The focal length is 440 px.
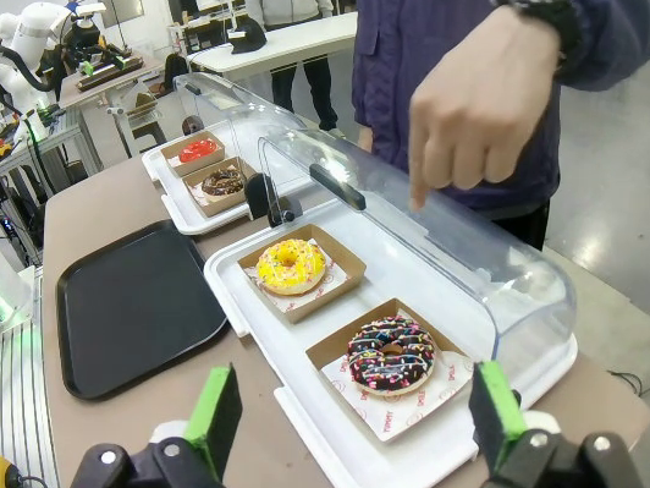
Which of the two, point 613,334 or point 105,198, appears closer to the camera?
point 105,198

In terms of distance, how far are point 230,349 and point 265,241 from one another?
0.638 ft

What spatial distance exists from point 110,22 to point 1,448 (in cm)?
528.2

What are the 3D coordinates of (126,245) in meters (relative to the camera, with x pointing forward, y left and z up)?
(0.769, 0.372, -0.003)

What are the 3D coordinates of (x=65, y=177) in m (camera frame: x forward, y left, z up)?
(2.401, 1.623, 0.404)

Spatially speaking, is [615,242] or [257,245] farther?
[615,242]

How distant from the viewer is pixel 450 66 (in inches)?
10.80

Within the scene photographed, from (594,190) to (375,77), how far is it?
71.44 inches

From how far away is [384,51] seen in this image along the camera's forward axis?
65.1 centimetres

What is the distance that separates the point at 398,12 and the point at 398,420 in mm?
555

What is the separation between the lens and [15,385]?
0.70 meters

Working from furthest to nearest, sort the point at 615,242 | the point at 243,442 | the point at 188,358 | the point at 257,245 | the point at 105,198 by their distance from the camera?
the point at 615,242 > the point at 105,198 > the point at 257,245 > the point at 188,358 > the point at 243,442

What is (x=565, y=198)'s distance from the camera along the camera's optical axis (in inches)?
76.85

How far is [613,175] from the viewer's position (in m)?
2.04

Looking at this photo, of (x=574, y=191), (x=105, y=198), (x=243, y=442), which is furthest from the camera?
(x=574, y=191)

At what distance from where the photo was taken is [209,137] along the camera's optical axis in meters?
1.06

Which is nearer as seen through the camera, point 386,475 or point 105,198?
point 386,475

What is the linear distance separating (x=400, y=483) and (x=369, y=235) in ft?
1.25

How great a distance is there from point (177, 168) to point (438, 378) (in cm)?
73.3

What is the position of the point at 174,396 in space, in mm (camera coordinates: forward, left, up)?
(490, 183, -184)

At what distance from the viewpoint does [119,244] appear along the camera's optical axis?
765mm

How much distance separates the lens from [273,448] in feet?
1.38

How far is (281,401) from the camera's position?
1.428 feet
